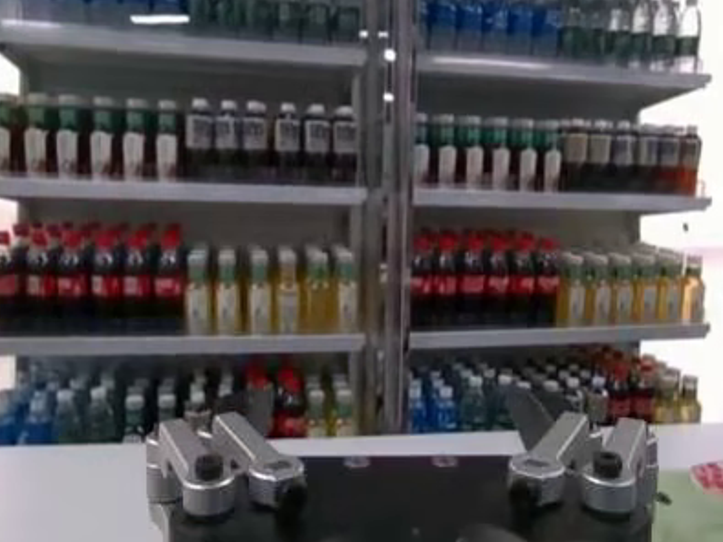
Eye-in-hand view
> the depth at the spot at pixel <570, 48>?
It's about 157.1 centimeters away.
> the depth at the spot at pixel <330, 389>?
It's about 156.1 centimeters away.
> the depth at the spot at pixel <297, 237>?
It's about 168.6 centimeters away.
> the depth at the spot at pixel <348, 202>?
It's about 142.3 centimeters away.
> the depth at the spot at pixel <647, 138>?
It's about 158.5 centimeters away.
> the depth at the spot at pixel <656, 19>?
It's about 159.8 centimeters away.
